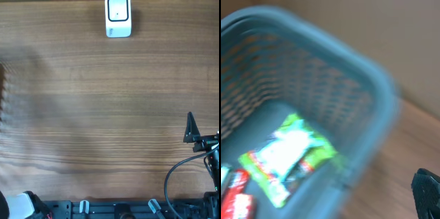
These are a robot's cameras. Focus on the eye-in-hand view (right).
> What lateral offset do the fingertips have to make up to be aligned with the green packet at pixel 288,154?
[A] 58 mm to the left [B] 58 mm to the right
[A] 58 mm to the left
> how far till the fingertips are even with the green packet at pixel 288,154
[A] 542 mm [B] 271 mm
[B] 271 mm
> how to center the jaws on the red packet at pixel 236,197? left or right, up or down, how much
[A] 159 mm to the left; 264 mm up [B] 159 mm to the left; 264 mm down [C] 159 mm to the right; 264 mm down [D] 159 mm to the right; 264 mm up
[B] 159 mm to the left; 264 mm down
